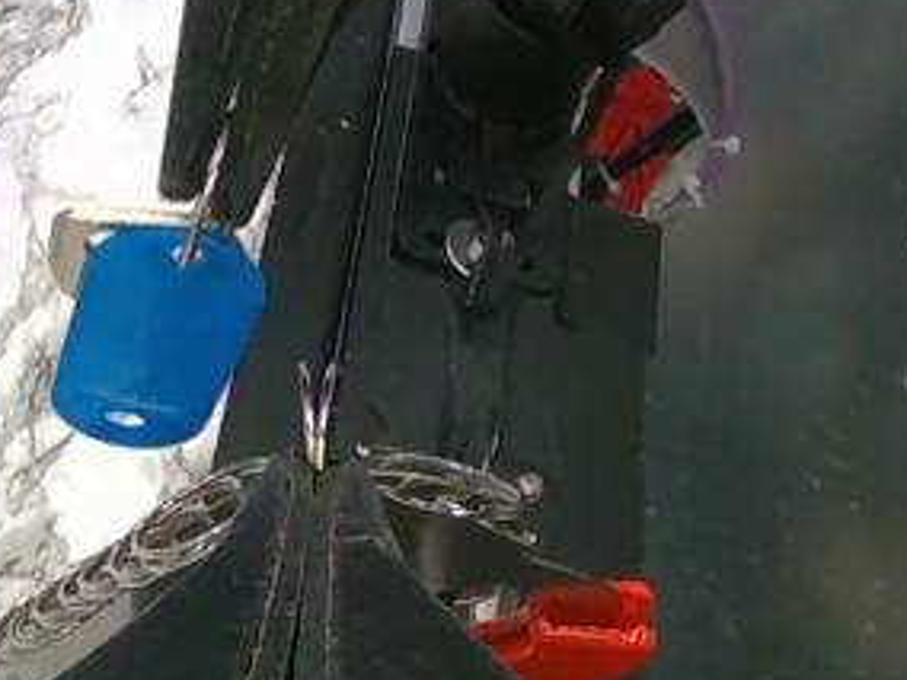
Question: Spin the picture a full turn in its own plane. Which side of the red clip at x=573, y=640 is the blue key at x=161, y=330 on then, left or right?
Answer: left

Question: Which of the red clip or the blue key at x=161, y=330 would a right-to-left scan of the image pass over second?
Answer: the blue key

